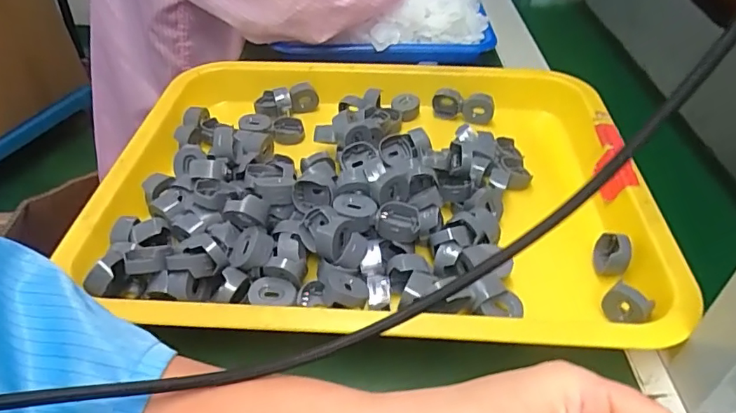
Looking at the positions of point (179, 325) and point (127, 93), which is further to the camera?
point (127, 93)

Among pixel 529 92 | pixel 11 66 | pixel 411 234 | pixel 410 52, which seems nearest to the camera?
pixel 411 234

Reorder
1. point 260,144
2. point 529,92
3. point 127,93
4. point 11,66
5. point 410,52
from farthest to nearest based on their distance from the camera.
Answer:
1. point 11,66
2. point 127,93
3. point 410,52
4. point 529,92
5. point 260,144

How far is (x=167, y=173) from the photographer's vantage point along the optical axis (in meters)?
0.392

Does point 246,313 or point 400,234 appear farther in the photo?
point 400,234

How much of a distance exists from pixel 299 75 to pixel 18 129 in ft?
4.766

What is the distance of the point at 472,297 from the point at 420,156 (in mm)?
120

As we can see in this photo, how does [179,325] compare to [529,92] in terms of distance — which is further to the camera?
[529,92]

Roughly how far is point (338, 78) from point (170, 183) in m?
0.197

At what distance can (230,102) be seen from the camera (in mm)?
505

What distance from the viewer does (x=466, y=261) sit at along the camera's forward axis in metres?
0.327

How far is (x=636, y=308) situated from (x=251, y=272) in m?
0.231

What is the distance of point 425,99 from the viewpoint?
1.616ft

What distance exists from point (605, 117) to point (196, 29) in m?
0.474

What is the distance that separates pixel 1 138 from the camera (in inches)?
59.80

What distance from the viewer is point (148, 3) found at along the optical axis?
0.586 metres

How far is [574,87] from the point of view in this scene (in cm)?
47.4

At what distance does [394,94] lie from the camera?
48.6cm

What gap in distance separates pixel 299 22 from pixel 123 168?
0.227 metres

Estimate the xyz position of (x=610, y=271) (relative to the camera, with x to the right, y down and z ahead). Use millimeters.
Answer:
(157, 43, 333)

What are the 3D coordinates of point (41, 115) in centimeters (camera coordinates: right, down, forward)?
(-98.3, -27.5, 154.5)

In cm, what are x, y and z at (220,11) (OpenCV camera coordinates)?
(-15.2, -20.1, 52.9)

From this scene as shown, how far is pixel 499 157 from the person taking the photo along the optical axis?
0.405m
